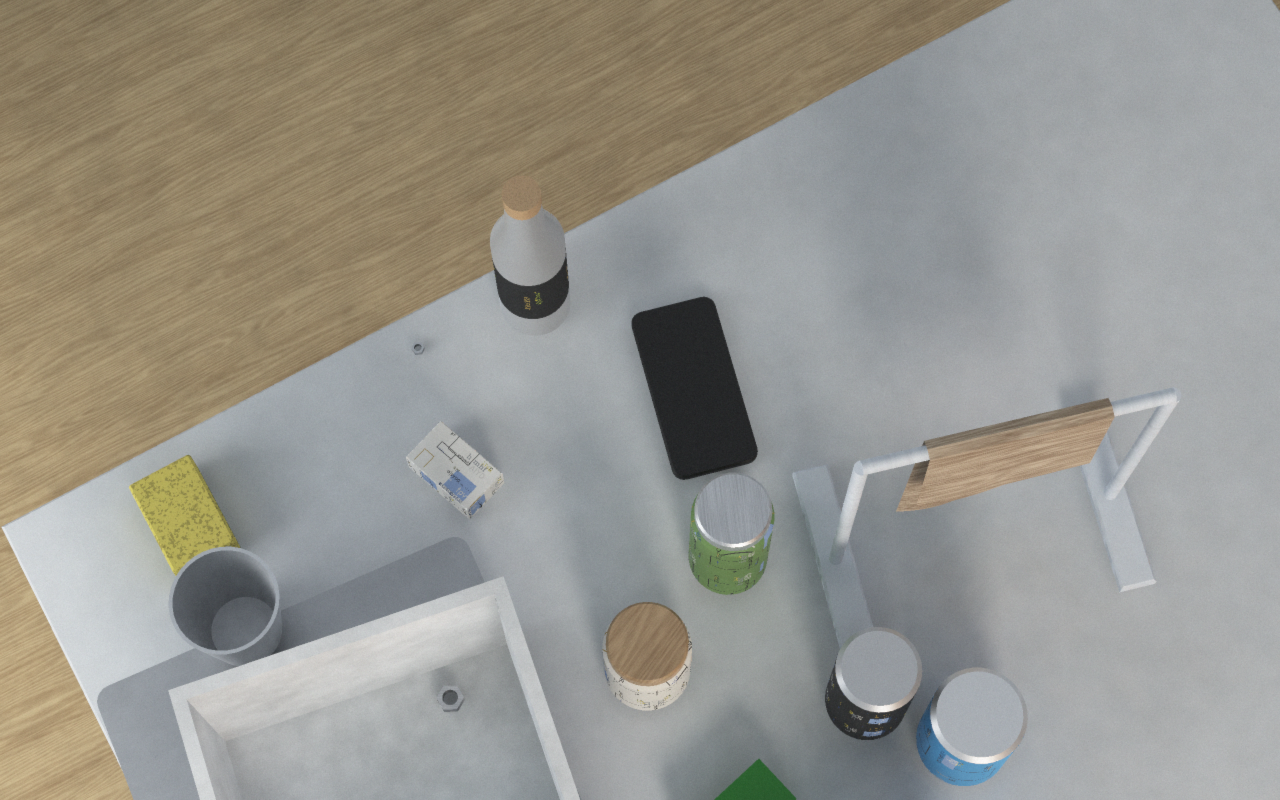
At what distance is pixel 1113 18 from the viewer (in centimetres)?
210.6

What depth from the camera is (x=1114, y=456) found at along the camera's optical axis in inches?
77.22

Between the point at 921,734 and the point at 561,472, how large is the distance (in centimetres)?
36.9

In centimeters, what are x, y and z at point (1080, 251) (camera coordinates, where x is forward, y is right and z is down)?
(203.4, 37.9, -12.8)

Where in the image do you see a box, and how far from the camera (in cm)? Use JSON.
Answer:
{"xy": [455, 470], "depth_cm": 194.2}

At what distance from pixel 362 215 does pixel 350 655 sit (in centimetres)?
107.4

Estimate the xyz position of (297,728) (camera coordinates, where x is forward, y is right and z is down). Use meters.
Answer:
(1.900, -0.275, 0.264)

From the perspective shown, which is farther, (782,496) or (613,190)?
(613,190)

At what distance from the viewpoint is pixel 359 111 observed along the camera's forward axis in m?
2.815

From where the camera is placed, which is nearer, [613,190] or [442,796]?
[442,796]

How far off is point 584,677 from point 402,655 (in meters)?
0.162

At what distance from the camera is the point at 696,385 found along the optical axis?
6.520 feet

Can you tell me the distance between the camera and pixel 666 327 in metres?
2.004

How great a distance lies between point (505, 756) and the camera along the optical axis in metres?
1.892

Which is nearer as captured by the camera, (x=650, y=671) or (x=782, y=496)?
(x=650, y=671)

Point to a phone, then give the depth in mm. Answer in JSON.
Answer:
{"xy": [694, 388], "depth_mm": 1986}

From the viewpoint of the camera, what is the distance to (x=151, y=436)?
268.5cm

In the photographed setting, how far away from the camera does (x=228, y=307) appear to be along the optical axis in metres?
2.735

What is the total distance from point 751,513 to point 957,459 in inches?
7.16
